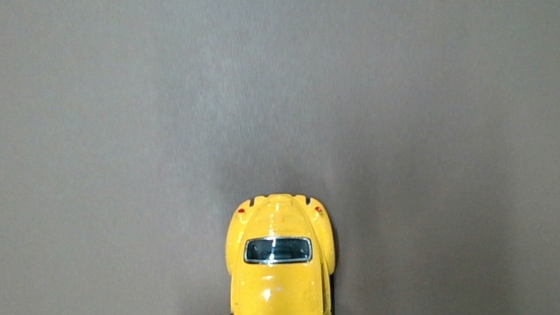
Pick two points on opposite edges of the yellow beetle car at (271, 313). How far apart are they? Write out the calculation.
Physical size ≈ 3.8 cm
Edges: (233, 313), (330, 313)
Size in pixels = 330 - 233 = 97 px
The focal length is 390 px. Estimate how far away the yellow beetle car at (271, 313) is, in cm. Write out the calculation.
Depth = focal length · physical size / size in pixels = 390 · 3.8 / 97 = 15.3 cm
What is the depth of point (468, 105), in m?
0.179
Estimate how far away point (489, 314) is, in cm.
18.5
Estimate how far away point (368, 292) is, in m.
0.184
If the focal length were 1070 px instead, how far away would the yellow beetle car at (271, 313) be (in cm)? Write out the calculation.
Depth = focal length · physical size / size in pixels = 1070 · 3.8 / 97 = 41.9 cm
